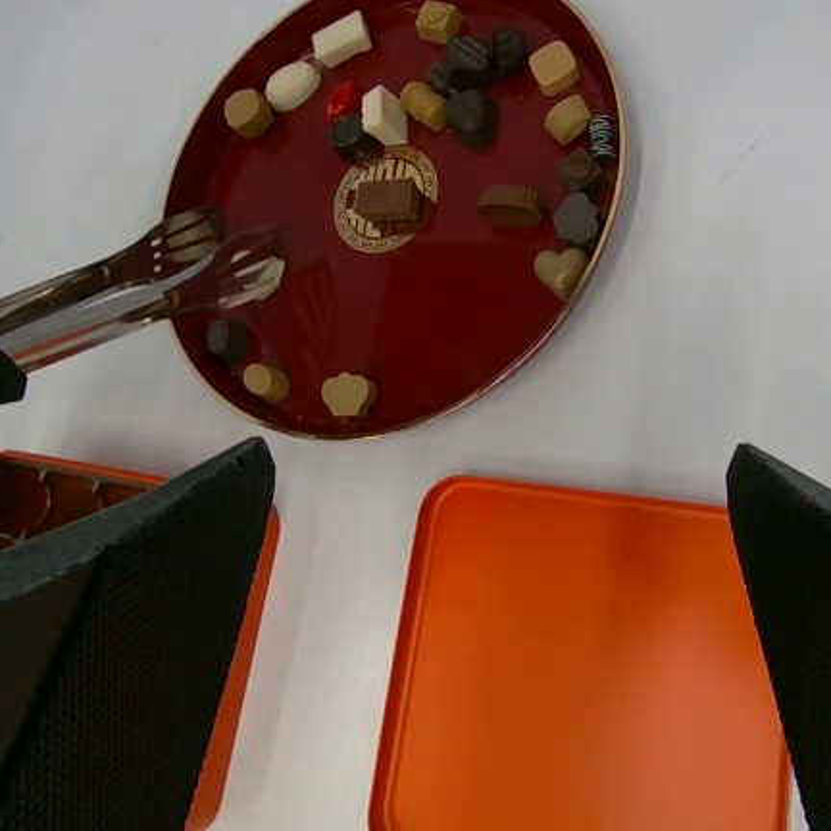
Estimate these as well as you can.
Q1. how far sideways is the round red plate @ (433, 316) from the tool tip
Roughly is fine. Tell me briefly.
A1. Roughly 4 cm to the left.

Q2. By how much, and which way, is the chocolate @ (472, 110) off to the side of the gripper? Roughly is fine. Tell me briefly.
A2. 2 cm to the left to line up with the chocolate @ (472, 110).

Q3. Along the tool's pointing axis, how far past the tip is the round red plate @ (433, 316)? Roughly is fine. Tell me briefly.
A3. 21 cm along the approach axis.

Q4. Measure how far the orange lid @ (581, 687) is from the gripper's fingertips. Roughly is fine. Tell me briefly.
A4. Approximately 24 cm.

Q5. Teleop check — nudging the hand 20 cm forward, would it still be short of the chocolate @ (472, 110)? (Y/N)
A5. Y

